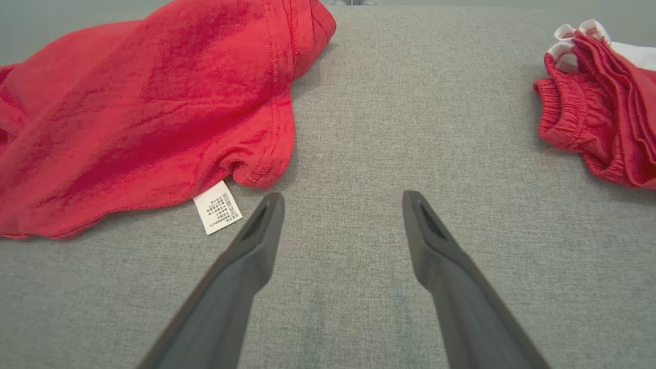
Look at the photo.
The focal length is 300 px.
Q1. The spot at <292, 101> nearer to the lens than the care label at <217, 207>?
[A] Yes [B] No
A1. [B]

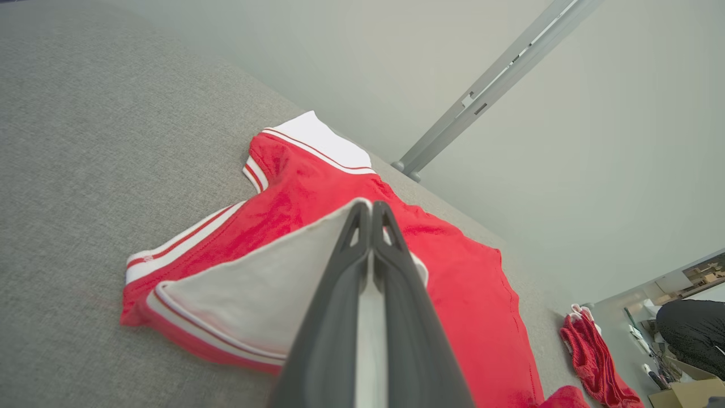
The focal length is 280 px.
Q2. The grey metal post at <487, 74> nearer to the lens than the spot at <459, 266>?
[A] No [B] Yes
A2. [A]

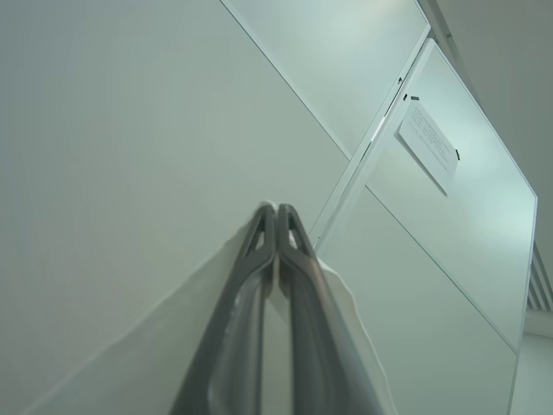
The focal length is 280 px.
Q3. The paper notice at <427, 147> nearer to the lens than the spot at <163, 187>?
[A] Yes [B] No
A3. [B]

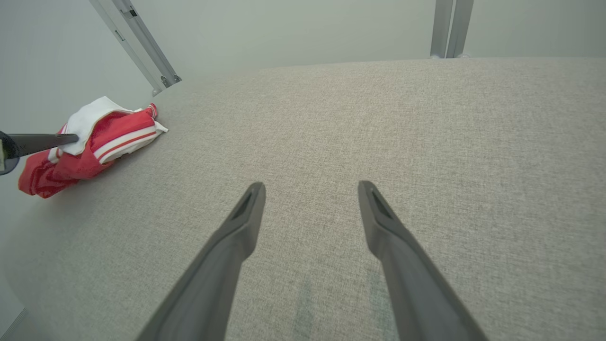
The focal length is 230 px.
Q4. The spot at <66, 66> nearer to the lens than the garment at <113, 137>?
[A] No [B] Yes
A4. [A]

